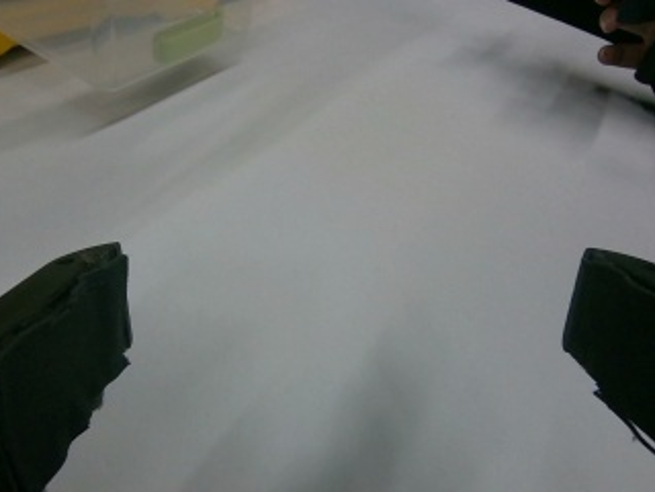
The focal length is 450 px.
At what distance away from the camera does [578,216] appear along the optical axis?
10.50 inches

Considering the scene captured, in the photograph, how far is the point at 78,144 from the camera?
0.202 m

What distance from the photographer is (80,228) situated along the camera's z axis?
0.558 feet

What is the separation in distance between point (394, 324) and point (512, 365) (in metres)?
0.050

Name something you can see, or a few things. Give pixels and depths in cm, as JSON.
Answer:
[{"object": "drawer", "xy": [117, 42], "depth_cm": 18.3}]

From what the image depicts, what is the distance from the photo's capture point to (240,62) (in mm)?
294

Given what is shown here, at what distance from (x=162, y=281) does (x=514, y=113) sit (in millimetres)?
292

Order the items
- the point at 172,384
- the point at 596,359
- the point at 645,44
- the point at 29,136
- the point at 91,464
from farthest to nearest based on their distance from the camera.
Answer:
the point at 645,44 > the point at 29,136 > the point at 172,384 > the point at 91,464 > the point at 596,359

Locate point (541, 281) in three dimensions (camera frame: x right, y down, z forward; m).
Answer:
(0.103, 0.017, 0.220)

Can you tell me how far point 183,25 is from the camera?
21.6cm

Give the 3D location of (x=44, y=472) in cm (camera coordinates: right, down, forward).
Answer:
(-4.0, 3.2, 6.0)

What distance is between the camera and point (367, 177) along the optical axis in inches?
9.49

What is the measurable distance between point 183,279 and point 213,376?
1.62 inches

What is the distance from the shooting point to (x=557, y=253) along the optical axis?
9.38 inches

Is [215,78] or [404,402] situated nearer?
[404,402]

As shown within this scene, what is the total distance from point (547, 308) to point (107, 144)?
0.722 feet

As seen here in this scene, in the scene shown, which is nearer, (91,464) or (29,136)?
(91,464)

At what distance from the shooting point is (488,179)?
0.270 metres
